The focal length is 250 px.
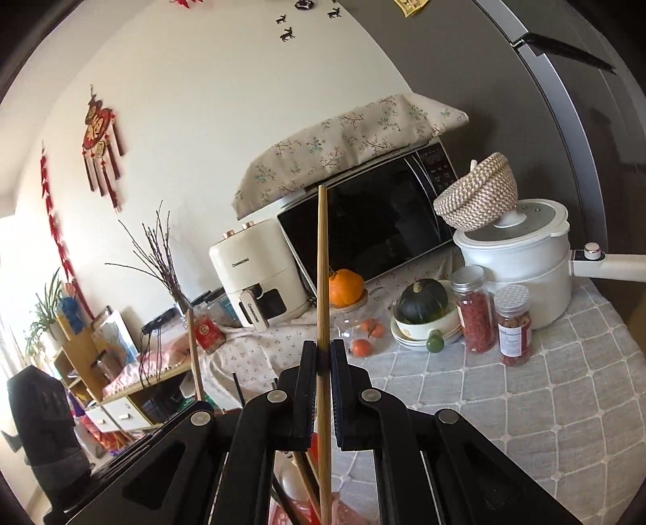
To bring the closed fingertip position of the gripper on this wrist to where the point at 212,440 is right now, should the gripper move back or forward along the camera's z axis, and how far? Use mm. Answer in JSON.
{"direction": "back", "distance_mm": 70}

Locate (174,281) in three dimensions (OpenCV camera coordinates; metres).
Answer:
(-0.609, -0.010, 0.878)

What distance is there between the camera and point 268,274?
664 mm

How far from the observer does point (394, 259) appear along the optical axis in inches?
23.40

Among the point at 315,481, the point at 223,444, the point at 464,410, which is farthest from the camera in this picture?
the point at 464,410

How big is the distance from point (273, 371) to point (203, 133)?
0.910 m

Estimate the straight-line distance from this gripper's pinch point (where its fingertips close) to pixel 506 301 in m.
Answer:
0.293

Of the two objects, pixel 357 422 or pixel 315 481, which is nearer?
pixel 357 422

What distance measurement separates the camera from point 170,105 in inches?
28.22

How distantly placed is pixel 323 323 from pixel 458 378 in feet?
1.126

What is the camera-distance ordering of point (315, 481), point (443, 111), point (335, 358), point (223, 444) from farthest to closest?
point (443, 111) → point (315, 481) → point (335, 358) → point (223, 444)

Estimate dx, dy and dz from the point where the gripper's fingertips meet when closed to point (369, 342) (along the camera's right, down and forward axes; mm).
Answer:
(98, 95, 414)

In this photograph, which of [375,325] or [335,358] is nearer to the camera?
[335,358]

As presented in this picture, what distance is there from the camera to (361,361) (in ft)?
1.731

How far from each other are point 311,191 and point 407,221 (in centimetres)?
24.0

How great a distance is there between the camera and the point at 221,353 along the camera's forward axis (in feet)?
2.331

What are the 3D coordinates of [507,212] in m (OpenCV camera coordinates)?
(0.314, -0.124, 0.331)

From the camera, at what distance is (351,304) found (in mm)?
510

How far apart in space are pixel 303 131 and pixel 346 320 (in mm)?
437

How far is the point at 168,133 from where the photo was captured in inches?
29.75

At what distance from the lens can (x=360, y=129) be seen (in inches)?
18.77

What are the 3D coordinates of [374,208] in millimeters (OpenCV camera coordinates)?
(116, -175, 555)

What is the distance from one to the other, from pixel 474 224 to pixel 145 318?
133.4cm

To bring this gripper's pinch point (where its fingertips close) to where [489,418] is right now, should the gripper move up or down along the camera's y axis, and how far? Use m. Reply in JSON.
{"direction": "down", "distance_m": 0.148}

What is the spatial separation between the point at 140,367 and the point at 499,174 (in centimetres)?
130.5

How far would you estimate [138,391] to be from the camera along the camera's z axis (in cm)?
81.8

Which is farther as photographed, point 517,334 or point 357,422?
point 517,334
